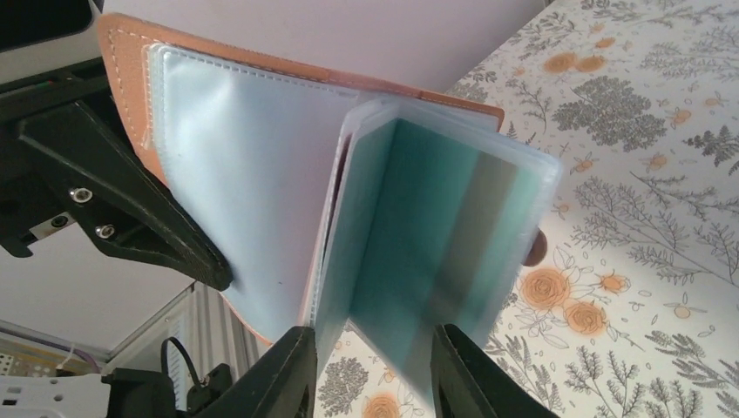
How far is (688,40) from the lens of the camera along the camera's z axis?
411 millimetres

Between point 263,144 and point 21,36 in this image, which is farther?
point 21,36

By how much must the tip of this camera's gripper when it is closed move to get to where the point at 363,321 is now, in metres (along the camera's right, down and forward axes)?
(-0.005, 0.005, 0.039)

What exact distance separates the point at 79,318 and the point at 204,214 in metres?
0.69

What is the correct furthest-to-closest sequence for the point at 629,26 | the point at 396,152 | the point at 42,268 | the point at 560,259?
the point at 42,268
the point at 629,26
the point at 560,259
the point at 396,152

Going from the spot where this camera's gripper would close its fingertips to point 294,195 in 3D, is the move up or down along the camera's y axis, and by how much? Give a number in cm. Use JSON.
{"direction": "up", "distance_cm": 3.8}

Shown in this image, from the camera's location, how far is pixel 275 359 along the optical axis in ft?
0.24

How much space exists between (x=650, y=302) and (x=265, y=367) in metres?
0.33

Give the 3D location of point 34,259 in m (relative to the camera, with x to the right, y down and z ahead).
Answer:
(-0.489, 0.069, 0.538)

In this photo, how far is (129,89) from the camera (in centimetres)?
9.8

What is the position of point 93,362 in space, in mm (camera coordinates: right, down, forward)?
(-484, 262, 645)

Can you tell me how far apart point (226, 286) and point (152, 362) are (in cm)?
60.1

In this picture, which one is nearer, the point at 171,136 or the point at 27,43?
the point at 171,136

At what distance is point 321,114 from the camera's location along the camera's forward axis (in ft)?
0.30

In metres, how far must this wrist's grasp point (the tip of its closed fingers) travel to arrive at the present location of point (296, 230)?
0.04

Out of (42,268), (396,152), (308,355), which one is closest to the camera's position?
(308,355)

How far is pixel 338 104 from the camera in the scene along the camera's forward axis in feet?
0.30

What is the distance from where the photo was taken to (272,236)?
10.6 cm

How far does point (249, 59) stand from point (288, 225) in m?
0.04

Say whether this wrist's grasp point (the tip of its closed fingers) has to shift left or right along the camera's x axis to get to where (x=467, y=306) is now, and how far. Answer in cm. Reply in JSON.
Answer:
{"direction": "right", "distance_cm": 2.5}

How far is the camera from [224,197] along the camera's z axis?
0.10m

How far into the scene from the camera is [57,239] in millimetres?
534

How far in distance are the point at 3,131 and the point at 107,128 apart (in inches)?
1.13

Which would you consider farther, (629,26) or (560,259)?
(629,26)

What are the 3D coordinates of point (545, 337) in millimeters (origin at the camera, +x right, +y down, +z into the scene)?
(148, 107, 317)

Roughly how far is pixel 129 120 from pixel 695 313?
365mm

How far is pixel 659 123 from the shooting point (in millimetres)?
373
